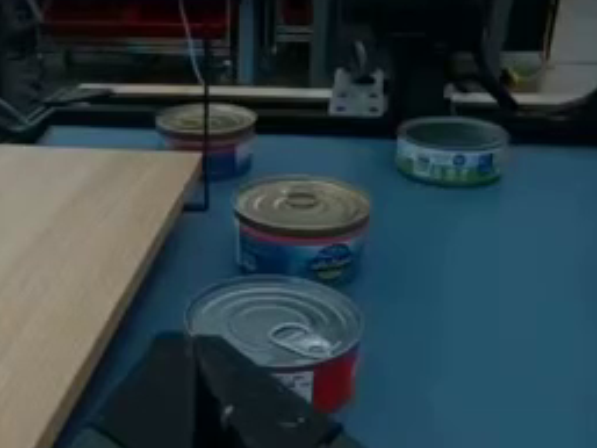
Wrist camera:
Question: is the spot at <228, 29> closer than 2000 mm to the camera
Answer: nope

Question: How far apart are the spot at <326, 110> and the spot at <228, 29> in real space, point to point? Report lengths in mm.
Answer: 2507 mm

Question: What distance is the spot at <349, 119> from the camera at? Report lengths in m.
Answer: 0.735 m

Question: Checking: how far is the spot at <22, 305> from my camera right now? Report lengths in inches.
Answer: 13.3 in

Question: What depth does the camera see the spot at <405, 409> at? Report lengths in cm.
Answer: 36.0 cm

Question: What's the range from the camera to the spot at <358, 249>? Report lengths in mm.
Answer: 467 mm

